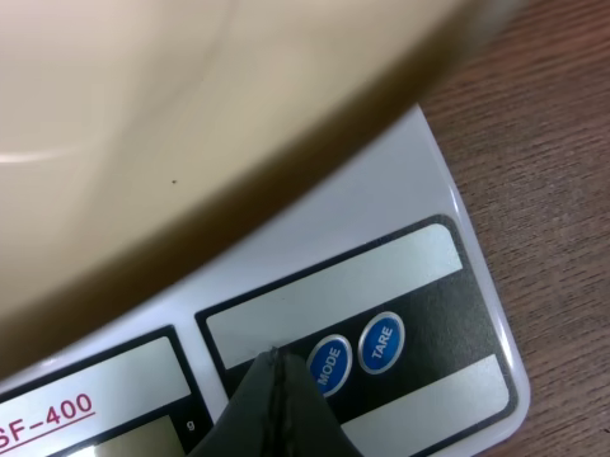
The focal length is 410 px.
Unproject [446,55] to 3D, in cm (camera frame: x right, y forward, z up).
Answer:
(4.7, 13.8, 5.7)

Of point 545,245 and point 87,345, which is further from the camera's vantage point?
point 545,245

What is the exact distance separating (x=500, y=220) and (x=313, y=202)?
0.223 ft

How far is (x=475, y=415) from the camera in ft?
0.35

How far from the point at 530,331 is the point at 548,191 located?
0.150 ft

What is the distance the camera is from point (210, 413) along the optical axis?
3.74 inches

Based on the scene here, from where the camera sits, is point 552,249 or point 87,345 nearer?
point 87,345

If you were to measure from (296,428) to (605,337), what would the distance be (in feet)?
0.39

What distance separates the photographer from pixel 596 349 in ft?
0.43

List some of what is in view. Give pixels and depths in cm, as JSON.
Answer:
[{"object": "blue MODE button", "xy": [331, 363], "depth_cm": 10.0}, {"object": "blue TARE button", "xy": [381, 343], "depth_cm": 10.2}]

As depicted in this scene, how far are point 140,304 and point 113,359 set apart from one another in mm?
14

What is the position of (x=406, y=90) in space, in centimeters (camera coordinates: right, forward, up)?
(3.2, 13.2, 4.4)

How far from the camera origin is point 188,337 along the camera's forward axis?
0.10m

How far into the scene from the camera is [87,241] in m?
0.10

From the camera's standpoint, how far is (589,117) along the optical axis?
143 millimetres

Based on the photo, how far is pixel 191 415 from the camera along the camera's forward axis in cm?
9.4

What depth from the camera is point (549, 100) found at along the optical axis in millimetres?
141
